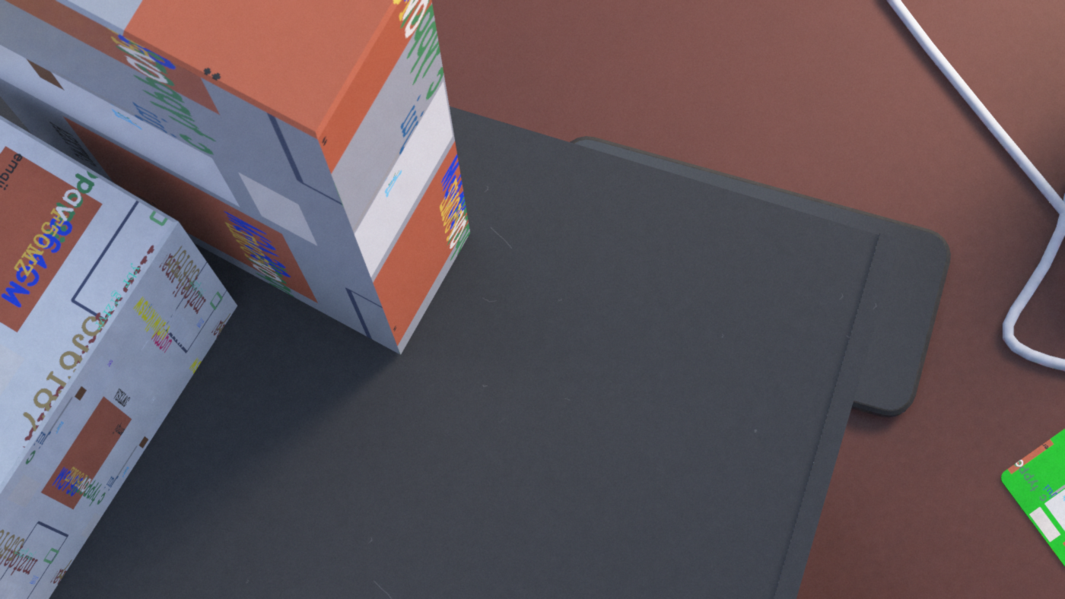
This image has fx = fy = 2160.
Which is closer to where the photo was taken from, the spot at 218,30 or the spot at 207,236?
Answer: The spot at 218,30
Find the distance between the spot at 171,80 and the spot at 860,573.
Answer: Around 53 centimetres
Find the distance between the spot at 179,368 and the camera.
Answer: Around 52 centimetres
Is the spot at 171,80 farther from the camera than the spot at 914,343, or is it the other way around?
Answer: The spot at 914,343
